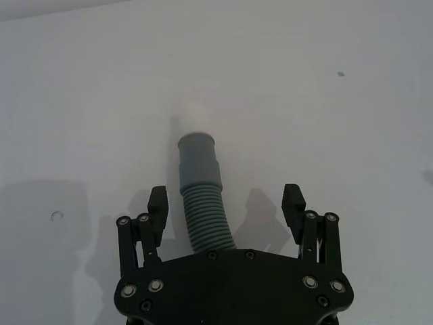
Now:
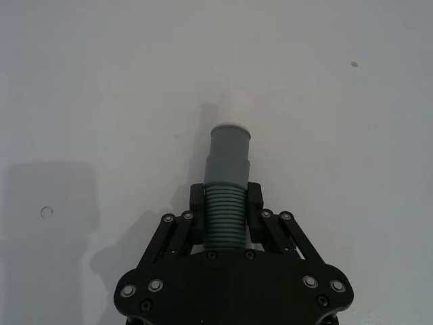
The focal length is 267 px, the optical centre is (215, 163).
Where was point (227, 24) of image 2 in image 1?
[224, 47]
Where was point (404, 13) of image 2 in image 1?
[383, 34]
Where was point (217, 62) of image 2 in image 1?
[216, 81]
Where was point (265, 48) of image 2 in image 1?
[259, 67]
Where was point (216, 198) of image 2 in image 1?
moved
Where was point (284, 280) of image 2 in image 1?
on the gripper
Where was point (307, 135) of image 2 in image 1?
[299, 143]
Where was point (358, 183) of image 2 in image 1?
[347, 185]
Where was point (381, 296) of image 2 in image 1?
[371, 287]
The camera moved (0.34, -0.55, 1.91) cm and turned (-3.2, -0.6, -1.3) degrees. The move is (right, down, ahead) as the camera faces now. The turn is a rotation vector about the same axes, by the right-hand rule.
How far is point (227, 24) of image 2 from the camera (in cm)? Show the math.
Same point in image 1: (224, 47)
Lens distortion: small
With the camera's turn undone = (224, 47) rotated by (3.2, 0.6, 1.3) degrees = (230, 29)
Shift in y = 29 − 24 = 5 px, too small to triangulate
Estimated depth ≈ 22.8 cm
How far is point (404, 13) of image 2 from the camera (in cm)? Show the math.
Same point in image 1: (383, 34)
Lens distortion: small
With the camera's turn undone = (383, 34) rotated by (3.2, 0.6, 1.3) degrees = (395, 18)
Shift in x = 395 − 404 = -9 px, too small to triangulate
Estimated depth ≈ 26.5 cm
